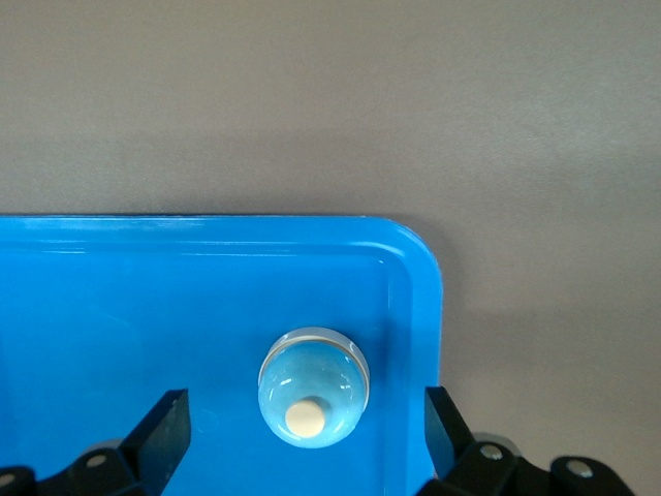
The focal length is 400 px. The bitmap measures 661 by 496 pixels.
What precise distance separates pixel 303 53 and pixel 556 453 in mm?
270

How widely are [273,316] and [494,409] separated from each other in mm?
141

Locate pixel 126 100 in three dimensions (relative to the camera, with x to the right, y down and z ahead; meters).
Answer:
(-0.117, -0.084, 0.224)

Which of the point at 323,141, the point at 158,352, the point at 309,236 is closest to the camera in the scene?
the point at 309,236

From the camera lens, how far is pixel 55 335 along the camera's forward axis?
25.1 cm

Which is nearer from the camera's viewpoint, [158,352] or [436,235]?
[436,235]

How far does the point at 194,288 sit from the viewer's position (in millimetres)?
237

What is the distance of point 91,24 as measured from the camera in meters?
0.219

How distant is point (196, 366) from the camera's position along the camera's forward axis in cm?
24.5

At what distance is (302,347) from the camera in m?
0.214

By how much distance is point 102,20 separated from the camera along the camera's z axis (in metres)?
0.218

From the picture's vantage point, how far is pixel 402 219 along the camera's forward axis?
0.723 feet

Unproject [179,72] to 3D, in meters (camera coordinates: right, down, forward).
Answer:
(-0.085, -0.097, 0.219)

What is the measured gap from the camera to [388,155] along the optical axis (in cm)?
21.5

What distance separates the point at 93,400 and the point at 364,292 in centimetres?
19.0

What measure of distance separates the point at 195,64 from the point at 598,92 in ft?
0.694

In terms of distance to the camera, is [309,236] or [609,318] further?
[609,318]

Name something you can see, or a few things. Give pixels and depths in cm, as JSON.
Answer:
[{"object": "blue tray", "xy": [155, 310], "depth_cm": 24.1}, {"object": "light-blue bell", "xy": [313, 388], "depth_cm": 20.1}]
